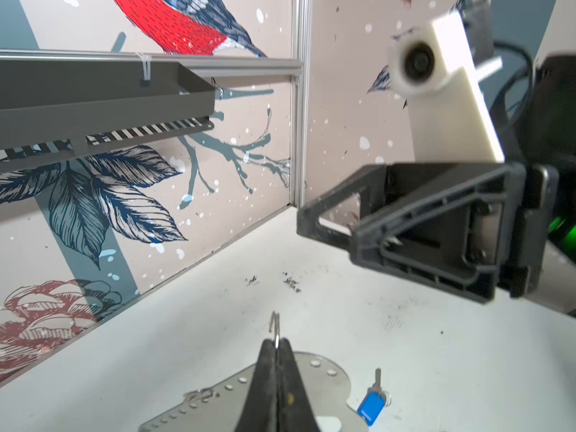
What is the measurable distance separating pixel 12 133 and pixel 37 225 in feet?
0.75

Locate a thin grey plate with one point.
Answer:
(322, 373)

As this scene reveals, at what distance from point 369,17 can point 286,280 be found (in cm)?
60.3

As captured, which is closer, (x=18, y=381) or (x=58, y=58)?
(x=58, y=58)

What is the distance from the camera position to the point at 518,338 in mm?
461

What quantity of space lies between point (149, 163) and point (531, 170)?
0.55m

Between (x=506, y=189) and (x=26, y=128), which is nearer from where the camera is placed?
(x=506, y=189)

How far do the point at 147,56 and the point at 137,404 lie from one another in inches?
19.67

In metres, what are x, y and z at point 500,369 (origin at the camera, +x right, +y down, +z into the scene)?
(0.340, 0.230, 0.415)

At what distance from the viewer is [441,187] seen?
4.69 inches

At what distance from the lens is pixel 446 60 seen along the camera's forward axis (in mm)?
131

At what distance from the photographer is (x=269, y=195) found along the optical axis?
2.677ft

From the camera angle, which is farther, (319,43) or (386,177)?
(319,43)

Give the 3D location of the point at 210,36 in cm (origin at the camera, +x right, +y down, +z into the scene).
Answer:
(-16.8, -36.1, 50.6)

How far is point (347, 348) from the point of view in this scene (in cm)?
43.3

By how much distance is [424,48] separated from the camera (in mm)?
138

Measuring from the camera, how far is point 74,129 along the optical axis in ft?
0.83

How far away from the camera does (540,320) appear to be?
497 mm

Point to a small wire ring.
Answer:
(276, 325)
